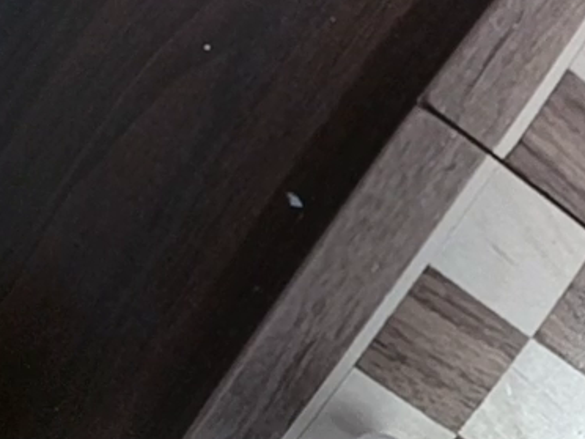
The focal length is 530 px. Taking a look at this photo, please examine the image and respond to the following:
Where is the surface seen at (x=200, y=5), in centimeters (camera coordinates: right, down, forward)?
(-3.0, -6.5, 15.3)

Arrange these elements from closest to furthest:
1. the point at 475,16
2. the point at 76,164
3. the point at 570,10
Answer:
1. the point at 570,10
2. the point at 475,16
3. the point at 76,164

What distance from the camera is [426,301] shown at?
117mm

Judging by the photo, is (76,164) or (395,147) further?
(76,164)

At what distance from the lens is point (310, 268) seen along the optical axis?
12.2 cm

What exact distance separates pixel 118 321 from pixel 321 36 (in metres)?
0.10

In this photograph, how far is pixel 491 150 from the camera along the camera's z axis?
0.11 metres

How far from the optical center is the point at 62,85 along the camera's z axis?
16.1 centimetres

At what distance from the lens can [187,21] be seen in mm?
154

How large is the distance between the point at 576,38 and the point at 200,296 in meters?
0.12

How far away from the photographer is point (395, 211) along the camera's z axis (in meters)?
0.12

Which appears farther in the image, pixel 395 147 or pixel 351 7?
pixel 351 7

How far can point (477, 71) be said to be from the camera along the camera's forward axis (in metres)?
0.12

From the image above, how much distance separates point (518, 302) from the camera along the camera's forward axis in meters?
0.11

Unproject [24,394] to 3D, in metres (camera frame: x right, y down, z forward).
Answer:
(-0.096, 0.059, 0.164)

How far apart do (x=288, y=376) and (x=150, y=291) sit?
0.06 metres

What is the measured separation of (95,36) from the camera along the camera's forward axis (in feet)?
0.52

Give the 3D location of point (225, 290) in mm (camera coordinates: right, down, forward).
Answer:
(-19, 20, 151)

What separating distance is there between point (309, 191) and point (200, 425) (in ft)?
0.23

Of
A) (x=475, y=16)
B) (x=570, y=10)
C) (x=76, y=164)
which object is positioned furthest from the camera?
(x=76, y=164)

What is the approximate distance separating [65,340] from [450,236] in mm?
124

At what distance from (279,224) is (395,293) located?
0.143ft

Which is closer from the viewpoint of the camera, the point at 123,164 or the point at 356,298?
the point at 356,298
